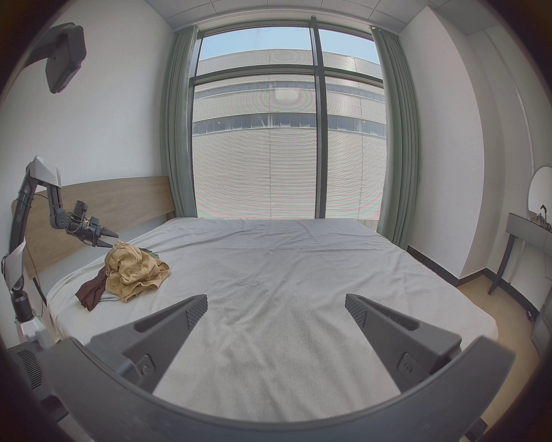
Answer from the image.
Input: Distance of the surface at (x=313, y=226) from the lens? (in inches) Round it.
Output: 48 in
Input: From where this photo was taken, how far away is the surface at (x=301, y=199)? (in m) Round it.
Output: 1.58 m
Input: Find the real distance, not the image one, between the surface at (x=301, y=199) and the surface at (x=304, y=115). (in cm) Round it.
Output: 91 cm
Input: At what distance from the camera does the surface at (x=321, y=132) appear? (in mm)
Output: 1280 mm
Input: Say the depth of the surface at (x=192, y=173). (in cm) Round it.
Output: 152 cm
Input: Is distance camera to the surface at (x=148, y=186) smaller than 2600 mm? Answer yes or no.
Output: yes
